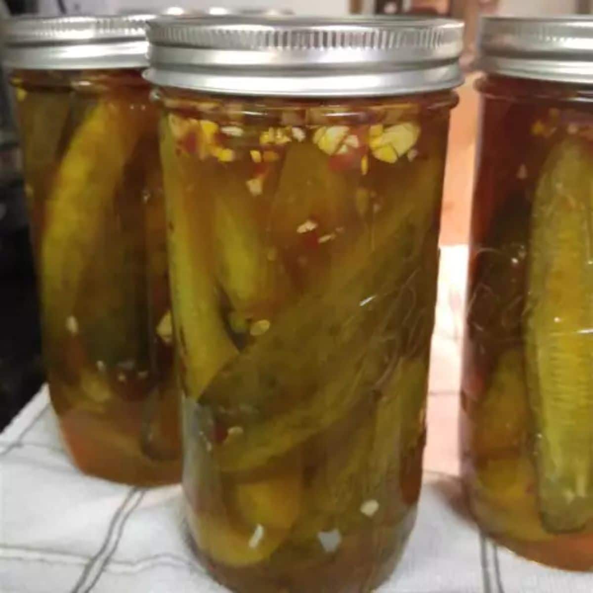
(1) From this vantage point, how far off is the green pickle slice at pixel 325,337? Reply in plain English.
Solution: That's 388 mm.
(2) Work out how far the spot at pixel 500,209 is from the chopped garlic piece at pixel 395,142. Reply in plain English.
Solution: I get 63 mm.
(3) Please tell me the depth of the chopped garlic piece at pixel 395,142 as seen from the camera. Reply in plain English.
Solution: 375 mm, roughly.
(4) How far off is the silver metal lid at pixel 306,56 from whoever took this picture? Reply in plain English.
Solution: That's 355 mm.
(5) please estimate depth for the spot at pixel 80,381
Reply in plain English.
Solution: 475 mm or so.
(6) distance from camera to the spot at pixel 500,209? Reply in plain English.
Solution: Maybe 423 mm.
